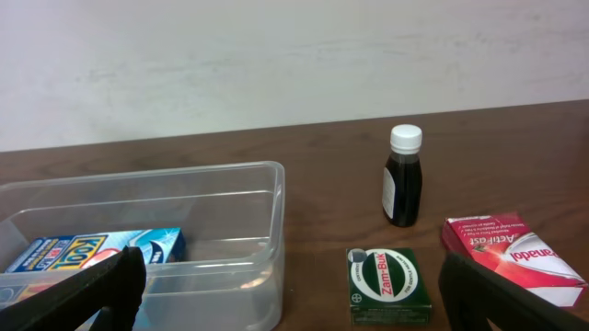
The side of the image the red box at (493, 238) must move toward to reach the container at (213, 292) is the left.
The dark bottle, when compared with the red box at (493, 238) in the photo, sits on the left.
The red box at (493, 238) is the target; the vertical direction the white cap at (406, 133) needs to travel in the image is down.
Left/right direction to push the red box at (493, 238) to the green Zam-Buk box at (389, 299): left.
compared to the white cap at (406, 133), the container at (213, 292) is more to the left in this shot.
the depth move for the dark bottle to reach the container at (213, 292), relative to the camera, is closer
The way the dark bottle must go, vertically in the frame, to land at the red box at (493, 238) is down.
